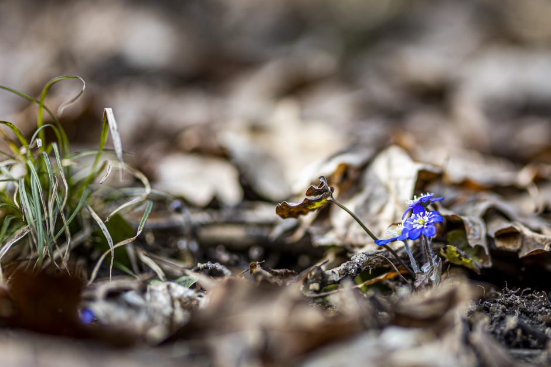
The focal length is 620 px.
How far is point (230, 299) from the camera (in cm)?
28.1
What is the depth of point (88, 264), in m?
0.383
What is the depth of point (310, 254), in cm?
40.3
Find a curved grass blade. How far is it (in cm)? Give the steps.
Location: (125, 241)
Opposite edges: (88, 283), (152, 201)
Apparent span = √((152 - 88)² + (283 - 201)²) = 104 px
Real span ≈ 5.7 cm
Depth = focal length · real span / apparent span = 620 · 5.7 / 104 = 34.0 cm
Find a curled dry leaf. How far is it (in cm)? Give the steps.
Location: (378, 197)
Opposite edges: (328, 244), (414, 162)
Apparent span = √((414 - 328)² + (244 - 162)²) = 119 px
Real span ≈ 7.5 cm
Depth = focal length · real span / apparent span = 620 · 7.5 / 119 = 39.1 cm
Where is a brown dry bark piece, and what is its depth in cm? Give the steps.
Location: (349, 268)
Opposite edges: (308, 283), (404, 250)
Apparent span = √((404 - 308)² + (283 - 250)²) = 102 px
Real span ≈ 5.4 cm
Depth = focal length · real span / apparent span = 620 · 5.4 / 102 = 32.8 cm
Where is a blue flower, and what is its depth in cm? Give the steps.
Location: (420, 203)
Opposite edges: (401, 216), (442, 197)
Apparent span = √((442 - 401)² + (216 - 197)²) = 45 px
Real span ≈ 2.3 cm
Depth = focal length · real span / apparent span = 620 · 2.3 / 45 = 31.7 cm
